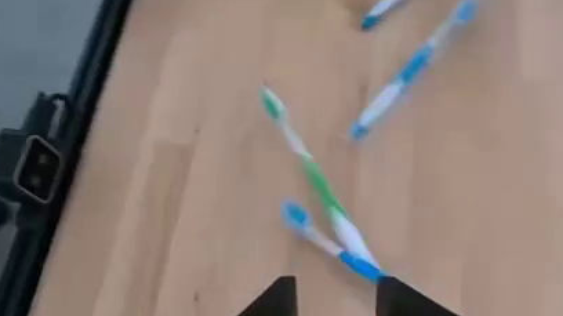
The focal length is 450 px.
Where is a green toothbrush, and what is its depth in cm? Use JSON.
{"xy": [347, 231], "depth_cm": 36.5}
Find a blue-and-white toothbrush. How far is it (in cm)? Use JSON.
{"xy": [462, 14], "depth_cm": 43.6}
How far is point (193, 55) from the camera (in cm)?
41.7
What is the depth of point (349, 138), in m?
0.394
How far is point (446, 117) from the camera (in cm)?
40.3
